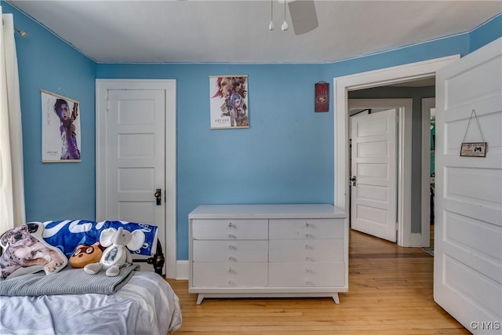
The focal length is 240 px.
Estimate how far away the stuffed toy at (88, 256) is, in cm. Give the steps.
Edge pixels: (68, 260), (104, 248)
Physical size: about 23.0 cm
Size in pixels = sqrt((104 - 68)^2 + (260 - 248)^2) = 38 px
Depth = focal length * physical size / size in pixels = 240 * 23.0 / 38 = 145.3 cm
